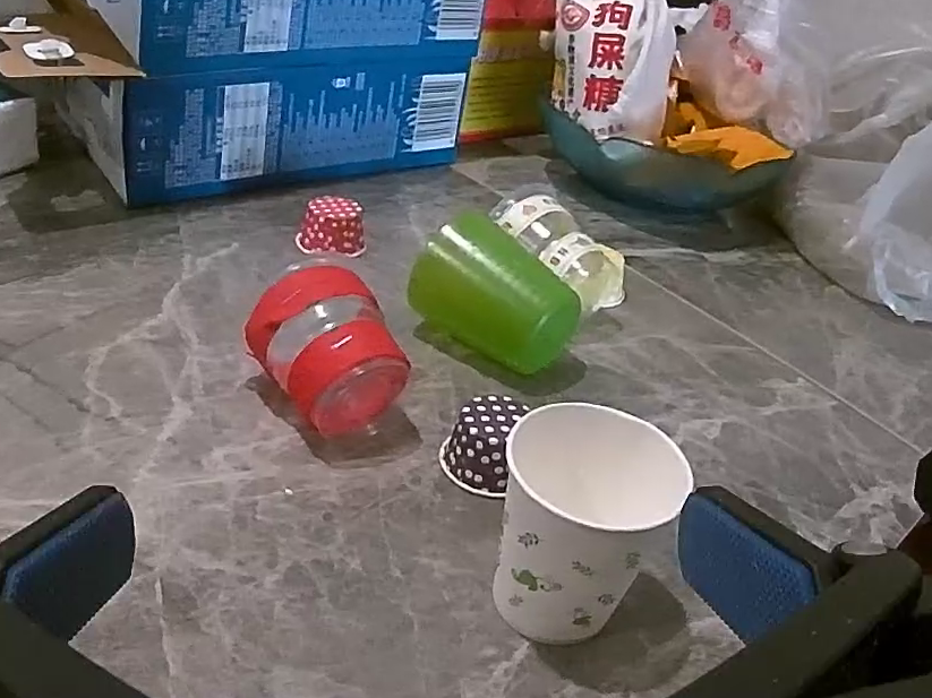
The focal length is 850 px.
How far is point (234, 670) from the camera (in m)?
0.29
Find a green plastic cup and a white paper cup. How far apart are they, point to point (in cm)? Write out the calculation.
Green plastic cup: pixel (482, 287), depth: about 46.7 cm
White paper cup: pixel (596, 487), depth: about 32.6 cm
Offset across the image: about 8.8 cm
Depth offset = 46.7 - 32.6 = 14.1 cm
Straight-line distance = sqrt(offset across the image^2 + depth offset^2) = sqrt(8.8^2 + 14.1^2) = 16.6 cm
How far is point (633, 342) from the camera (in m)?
0.53
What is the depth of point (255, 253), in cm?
57.0
